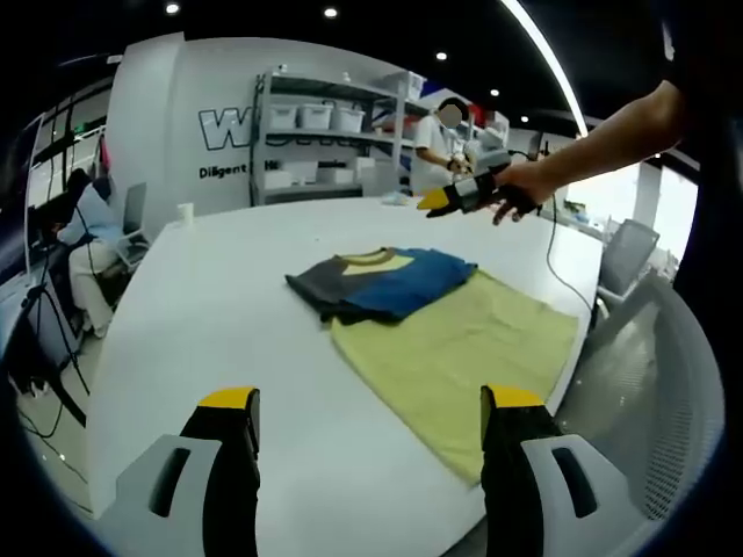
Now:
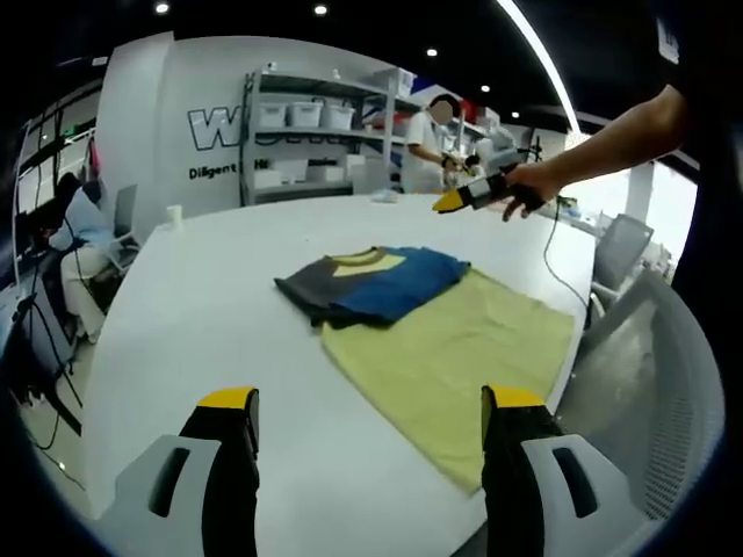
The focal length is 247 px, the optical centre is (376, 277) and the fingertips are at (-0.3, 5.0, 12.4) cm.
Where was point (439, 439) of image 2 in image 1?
[443, 432]
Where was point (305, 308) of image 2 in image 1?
[316, 304]
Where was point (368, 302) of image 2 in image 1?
[377, 300]
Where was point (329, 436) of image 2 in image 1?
[335, 428]
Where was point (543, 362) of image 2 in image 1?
[546, 360]
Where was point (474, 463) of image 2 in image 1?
[475, 457]
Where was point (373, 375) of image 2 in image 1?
[380, 370]
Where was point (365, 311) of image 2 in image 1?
[373, 308]
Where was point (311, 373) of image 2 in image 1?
[320, 366]
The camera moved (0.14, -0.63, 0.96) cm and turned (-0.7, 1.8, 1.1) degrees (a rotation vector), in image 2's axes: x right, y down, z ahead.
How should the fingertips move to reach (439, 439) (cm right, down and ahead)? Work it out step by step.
Same point in image 1: (443, 432)
Lens distortion: too large to triangulate
Estimated depth ≈ 17.2 cm
Right of the camera ≈ 5.4 cm
Down from the camera ≈ 13.7 cm
From the fingertips = (right, down, depth) - fingertips = (5.4, 13.7, 17.2) - (-0.3, 5.0, 12.4) = (5.7, 8.7, 4.8) cm
Between the fingers? no
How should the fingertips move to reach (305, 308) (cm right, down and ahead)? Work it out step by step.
Same point in image 1: (316, 304)
Lens distortion: small
Corrected for the turn = (316, 304) rotated by (0.7, -1.8, -1.1) degrees = (308, 302)
Disparity in y = 302 - 308 = -6 px, too small to triangulate
Estimated depth ≈ 31.3 cm
Right of the camera ≈ -9.2 cm
Down from the camera ≈ 4.0 cm
From the fingertips = (right, down, depth) - fingertips = (-9.2, 4.0, 31.3) - (-0.3, 5.0, 12.4) = (-8.9, -1.0, 18.9) cm
Between the fingers? no
